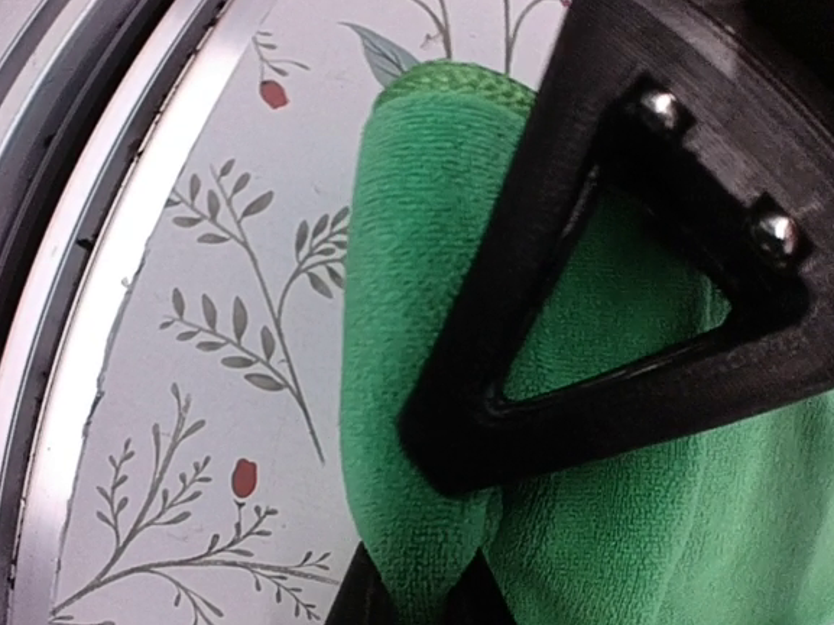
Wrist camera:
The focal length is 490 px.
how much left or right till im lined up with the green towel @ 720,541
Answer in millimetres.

right 84

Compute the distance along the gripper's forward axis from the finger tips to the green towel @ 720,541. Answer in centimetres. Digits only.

0.7

